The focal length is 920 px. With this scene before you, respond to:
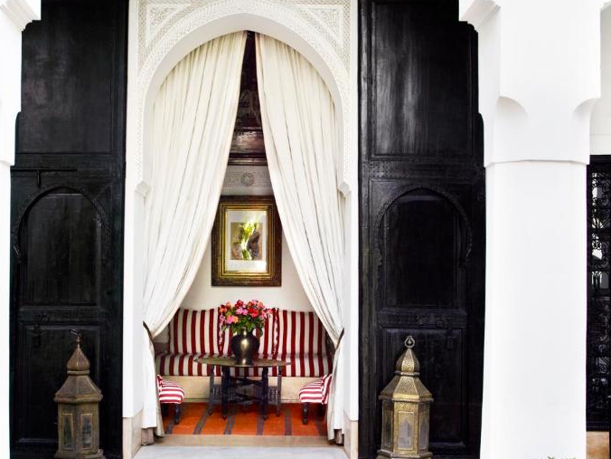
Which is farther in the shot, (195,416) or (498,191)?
(195,416)

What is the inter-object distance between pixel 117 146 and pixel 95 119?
10.6 inches

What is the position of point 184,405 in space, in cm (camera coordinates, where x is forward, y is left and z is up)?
(966, 127, -185)

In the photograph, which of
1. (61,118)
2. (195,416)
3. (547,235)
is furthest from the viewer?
(195,416)

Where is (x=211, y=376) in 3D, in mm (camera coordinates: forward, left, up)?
(9147, 942, -1462)

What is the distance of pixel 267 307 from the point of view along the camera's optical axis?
1038 cm

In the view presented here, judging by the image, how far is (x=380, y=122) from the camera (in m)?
7.21

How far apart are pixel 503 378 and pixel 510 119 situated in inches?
52.2

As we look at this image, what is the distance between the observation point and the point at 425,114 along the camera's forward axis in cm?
724

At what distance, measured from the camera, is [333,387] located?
7.63m

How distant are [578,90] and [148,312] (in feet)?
13.3

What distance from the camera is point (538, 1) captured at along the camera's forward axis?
4805 millimetres

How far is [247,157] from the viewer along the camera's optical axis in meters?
10.2

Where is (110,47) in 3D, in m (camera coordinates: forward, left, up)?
(7.12, 1.51, 1.41)

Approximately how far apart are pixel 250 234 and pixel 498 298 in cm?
581

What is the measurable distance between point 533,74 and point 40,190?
3972 mm

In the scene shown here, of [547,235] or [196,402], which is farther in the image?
[196,402]

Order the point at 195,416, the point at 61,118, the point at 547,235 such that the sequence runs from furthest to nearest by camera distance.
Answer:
the point at 195,416
the point at 61,118
the point at 547,235

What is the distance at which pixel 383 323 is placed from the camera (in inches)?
281

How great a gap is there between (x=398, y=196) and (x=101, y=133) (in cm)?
234

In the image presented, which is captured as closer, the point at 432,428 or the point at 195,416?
the point at 432,428

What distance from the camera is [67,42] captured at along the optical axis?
281 inches

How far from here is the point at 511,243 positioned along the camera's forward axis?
481 centimetres
